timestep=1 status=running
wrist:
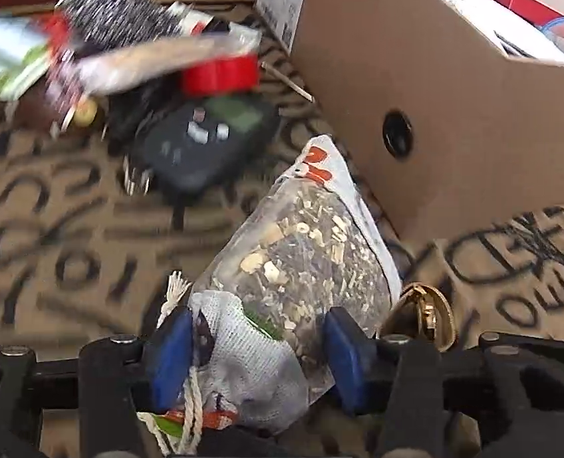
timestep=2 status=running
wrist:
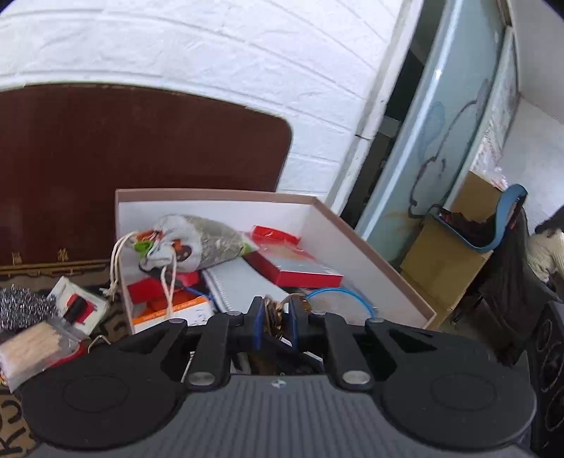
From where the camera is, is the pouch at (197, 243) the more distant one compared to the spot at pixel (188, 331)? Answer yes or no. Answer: Yes.
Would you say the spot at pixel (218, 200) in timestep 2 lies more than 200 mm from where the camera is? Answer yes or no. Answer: Yes.
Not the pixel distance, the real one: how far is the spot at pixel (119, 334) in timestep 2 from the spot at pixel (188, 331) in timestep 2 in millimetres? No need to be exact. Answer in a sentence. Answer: The segment joining the spot at pixel (119, 334) in timestep 2 and the spot at pixel (188, 331) in timestep 2 has a length of 203 mm.
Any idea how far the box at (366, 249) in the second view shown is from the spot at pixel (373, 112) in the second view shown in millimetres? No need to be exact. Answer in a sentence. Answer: In the real scene, the box at (366, 249) in the second view shown and the spot at pixel (373, 112) in the second view shown are separated by 311 mm, point to point.
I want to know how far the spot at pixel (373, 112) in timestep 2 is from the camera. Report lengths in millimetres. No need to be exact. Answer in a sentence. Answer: The spot at pixel (373, 112) in timestep 2 has a depth from the camera of 469 mm.
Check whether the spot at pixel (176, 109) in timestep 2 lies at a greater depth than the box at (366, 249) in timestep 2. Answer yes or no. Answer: No.
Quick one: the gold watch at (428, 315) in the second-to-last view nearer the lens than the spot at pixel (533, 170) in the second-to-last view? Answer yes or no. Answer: Yes.
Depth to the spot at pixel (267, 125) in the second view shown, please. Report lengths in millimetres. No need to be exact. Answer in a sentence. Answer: The range from the camera to the spot at pixel (267, 125) in the second view shown is 327 mm.
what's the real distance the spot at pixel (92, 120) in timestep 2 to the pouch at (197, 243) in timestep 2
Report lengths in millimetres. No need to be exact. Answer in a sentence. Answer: The actual distance between the spot at pixel (92, 120) in timestep 2 and the pouch at (197, 243) in timestep 2 is close to 178 mm.
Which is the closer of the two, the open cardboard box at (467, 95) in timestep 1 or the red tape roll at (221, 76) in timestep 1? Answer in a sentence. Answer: Checking the open cardboard box at (467, 95) in timestep 1 against the red tape roll at (221, 76) in timestep 1, the one with less depth is the open cardboard box.
